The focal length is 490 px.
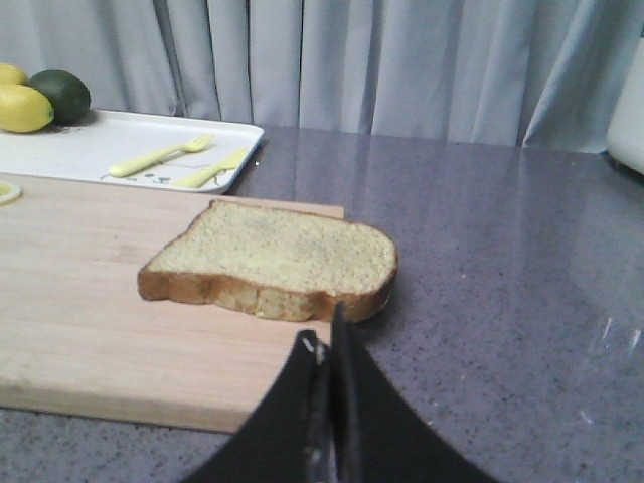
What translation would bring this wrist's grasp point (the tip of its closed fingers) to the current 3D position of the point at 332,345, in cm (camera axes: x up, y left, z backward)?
(0.8, 0.0, 1.4)

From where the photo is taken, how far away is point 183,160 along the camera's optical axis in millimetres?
564

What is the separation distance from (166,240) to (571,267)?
0.312 m

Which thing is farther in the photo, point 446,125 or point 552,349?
point 446,125

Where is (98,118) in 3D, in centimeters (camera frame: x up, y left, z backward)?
(15.6, 30.8, -69.7)

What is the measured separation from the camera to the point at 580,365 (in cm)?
28.2

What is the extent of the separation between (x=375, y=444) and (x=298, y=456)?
0.011 meters

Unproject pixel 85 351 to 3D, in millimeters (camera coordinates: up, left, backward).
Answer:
(-59, 113, -241)

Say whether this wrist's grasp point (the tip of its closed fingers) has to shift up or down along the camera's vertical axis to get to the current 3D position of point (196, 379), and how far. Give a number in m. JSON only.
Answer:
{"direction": "down", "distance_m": 0.037}

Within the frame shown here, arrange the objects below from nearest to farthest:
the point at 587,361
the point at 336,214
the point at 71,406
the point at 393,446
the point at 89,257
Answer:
the point at 393,446, the point at 71,406, the point at 587,361, the point at 89,257, the point at 336,214

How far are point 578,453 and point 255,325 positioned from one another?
165 millimetres

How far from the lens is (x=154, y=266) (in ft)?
0.925

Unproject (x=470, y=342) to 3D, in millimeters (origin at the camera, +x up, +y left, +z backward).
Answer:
(-67, -90, -295)

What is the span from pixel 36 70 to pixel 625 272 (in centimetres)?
80.0

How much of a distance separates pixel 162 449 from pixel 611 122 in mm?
664

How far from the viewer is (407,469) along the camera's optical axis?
6.2cm

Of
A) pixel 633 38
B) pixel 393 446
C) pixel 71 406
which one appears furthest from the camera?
pixel 633 38

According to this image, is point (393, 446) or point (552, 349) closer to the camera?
point (393, 446)

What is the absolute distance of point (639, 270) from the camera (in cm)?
40.2

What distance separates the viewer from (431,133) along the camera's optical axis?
0.744 meters

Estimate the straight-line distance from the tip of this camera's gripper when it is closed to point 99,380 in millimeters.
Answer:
154

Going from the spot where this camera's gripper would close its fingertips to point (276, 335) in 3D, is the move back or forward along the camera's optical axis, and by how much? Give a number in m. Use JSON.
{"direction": "forward", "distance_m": 0.146}

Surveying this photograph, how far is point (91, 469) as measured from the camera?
202 mm

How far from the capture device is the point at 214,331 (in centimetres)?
26.2

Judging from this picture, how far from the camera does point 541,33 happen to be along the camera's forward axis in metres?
0.659

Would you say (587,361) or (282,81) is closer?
(587,361)

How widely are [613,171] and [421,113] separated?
26.7cm
